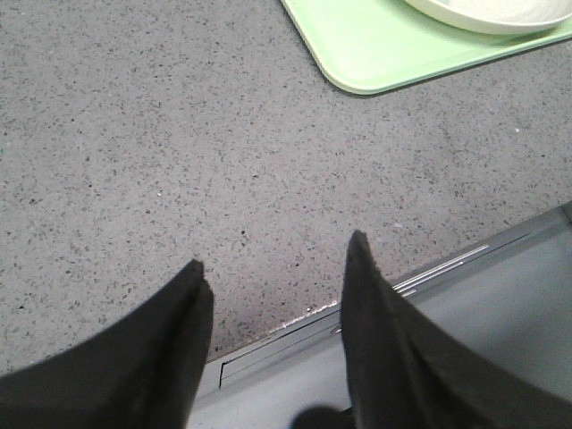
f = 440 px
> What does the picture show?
A speckled grey countertop with part of a light green board or tray and a whitish dish at the top, and dark blurry gripper fingers at the bottom.
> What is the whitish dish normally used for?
A dish like that is normally used for holding or serving food.
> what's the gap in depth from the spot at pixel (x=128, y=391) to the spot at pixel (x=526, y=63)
0.316 m
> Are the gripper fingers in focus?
No, the dark fingers at the bottom are blurry.
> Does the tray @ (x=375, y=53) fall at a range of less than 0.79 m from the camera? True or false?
True
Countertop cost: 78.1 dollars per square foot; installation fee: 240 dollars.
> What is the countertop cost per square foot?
78.1 dollars
